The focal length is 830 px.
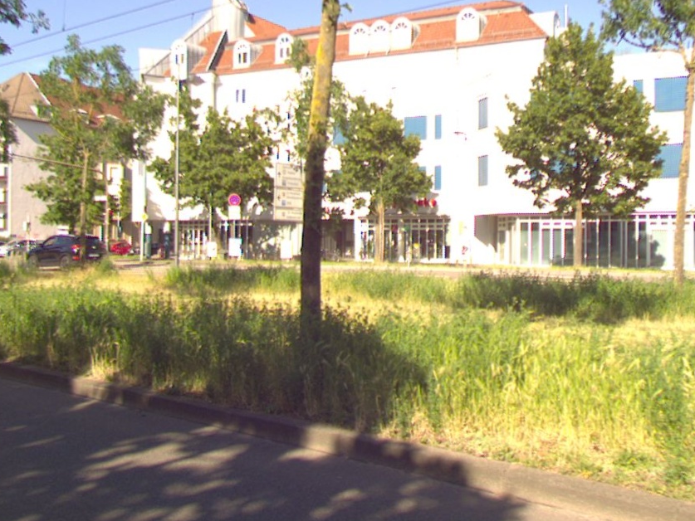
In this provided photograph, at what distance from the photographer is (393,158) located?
39.8 meters

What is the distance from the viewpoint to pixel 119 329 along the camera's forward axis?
898 cm

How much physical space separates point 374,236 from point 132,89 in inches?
981

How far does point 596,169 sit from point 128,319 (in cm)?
2647

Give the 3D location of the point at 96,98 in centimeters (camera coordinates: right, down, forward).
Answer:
(-843, -533, 2806)

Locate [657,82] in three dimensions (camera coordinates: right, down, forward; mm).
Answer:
(15880, -8829, 41501)

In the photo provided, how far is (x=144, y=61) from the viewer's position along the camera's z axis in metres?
65.6

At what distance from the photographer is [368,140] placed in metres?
39.1

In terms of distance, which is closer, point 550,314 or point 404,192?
point 550,314

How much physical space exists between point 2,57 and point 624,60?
3541 cm

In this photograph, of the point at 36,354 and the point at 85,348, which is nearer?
the point at 85,348

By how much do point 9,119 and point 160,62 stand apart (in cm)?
3287

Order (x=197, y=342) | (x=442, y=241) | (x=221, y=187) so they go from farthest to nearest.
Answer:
(x=442, y=241) → (x=221, y=187) → (x=197, y=342)

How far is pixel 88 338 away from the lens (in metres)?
9.09

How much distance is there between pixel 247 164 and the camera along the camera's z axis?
46.3 meters

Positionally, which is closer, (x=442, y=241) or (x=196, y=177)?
(x=196, y=177)

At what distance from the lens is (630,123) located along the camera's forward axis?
1250 inches

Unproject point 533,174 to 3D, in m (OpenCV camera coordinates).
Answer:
(8.37, -3.76, 36.75)

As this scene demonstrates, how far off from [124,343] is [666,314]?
28.4 ft

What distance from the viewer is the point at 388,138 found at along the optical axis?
1578 inches

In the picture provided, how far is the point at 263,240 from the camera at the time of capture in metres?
61.0

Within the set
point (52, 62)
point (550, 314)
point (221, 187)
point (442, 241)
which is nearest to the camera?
point (550, 314)

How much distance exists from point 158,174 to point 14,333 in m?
46.8
